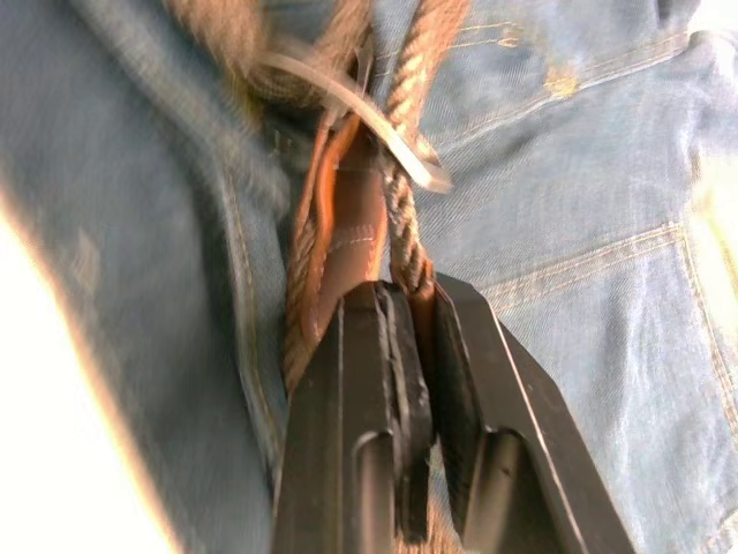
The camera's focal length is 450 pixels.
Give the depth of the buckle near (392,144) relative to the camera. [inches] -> It's about 3.4 in away.
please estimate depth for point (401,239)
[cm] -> About 8.5 cm from the camera.
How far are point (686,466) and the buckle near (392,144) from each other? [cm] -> I'd say 23.7 cm.
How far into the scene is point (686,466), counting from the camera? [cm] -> Approximately 22.2 cm.
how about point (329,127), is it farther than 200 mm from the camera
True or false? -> False.
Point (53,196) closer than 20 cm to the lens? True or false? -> True.
